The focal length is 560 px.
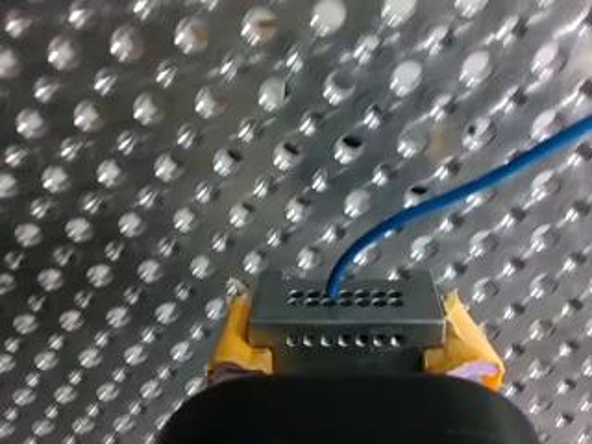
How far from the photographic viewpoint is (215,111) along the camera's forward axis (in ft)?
0.578

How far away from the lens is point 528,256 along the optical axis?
0.187 metres

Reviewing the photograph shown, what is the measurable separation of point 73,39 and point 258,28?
5.5cm

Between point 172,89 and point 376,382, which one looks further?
point 172,89

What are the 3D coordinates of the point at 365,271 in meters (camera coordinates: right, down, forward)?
(0.025, 0.018, 0.198)

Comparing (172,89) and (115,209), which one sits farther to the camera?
(115,209)

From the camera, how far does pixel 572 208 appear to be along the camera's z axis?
0.176 m

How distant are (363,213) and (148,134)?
74 millimetres

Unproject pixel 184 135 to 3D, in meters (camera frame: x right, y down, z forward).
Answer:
(-0.035, -0.027, 0.181)

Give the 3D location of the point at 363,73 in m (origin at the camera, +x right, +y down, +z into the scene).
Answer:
(0.020, -0.044, 0.164)

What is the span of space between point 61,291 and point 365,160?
128 millimetres

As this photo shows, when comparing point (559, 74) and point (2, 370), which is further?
point (2, 370)

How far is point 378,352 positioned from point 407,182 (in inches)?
2.99

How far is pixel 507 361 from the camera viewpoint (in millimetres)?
211

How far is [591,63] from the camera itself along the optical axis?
15.4 cm

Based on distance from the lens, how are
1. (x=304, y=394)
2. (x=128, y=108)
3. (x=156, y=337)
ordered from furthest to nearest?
1. (x=156, y=337)
2. (x=128, y=108)
3. (x=304, y=394)

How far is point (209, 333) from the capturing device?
0.222 m

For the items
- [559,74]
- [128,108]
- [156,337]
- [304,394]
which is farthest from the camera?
[156,337]

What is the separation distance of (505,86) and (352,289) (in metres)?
0.081

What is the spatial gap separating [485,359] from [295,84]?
9.8 cm

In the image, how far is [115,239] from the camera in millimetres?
205

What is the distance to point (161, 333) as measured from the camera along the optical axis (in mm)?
225

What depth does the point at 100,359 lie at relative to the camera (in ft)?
0.775
